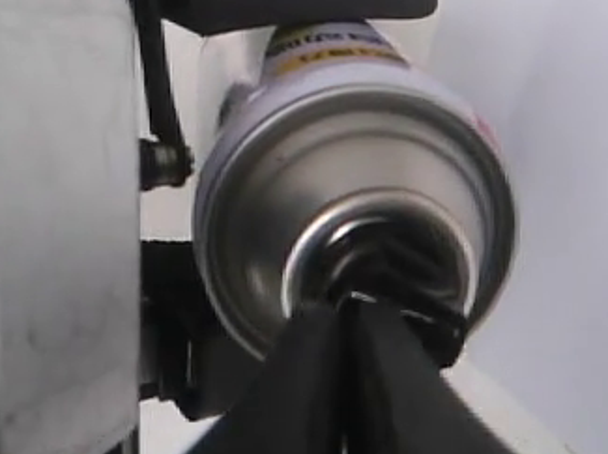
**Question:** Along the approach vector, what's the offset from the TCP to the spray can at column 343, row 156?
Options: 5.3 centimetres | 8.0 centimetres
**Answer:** 5.3 centimetres

